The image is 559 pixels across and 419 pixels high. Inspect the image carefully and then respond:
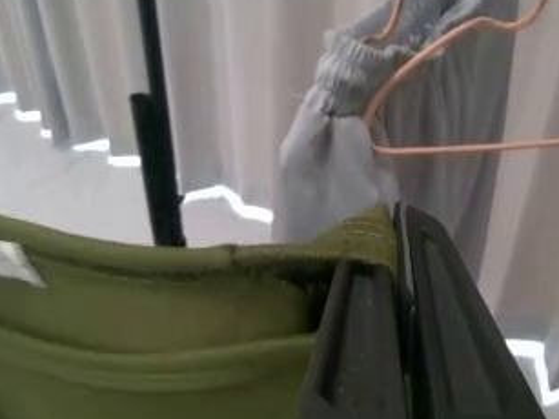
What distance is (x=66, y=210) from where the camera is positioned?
1.799m

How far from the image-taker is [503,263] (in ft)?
4.045

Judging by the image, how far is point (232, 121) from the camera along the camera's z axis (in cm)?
165.0

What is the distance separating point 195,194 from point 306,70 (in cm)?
62.5

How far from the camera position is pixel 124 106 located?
73.38 inches

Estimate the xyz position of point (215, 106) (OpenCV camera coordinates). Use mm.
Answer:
(-168, -281, 1671)

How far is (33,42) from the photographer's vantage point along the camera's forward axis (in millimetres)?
1904

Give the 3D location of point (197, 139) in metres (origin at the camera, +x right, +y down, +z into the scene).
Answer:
(-0.230, -0.202, 1.765)

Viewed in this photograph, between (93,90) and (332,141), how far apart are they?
1.743 m

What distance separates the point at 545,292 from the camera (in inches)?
48.07

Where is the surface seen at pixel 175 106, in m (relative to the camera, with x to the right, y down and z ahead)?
(-0.281, -0.284, 1.701)

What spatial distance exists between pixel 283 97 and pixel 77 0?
0.741m

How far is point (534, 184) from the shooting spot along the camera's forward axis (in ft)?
3.643

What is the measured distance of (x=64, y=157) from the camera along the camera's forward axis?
2.012 meters

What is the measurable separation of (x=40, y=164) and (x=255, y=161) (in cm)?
76.6

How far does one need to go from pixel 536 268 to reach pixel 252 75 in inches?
32.11

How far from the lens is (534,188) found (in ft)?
3.656
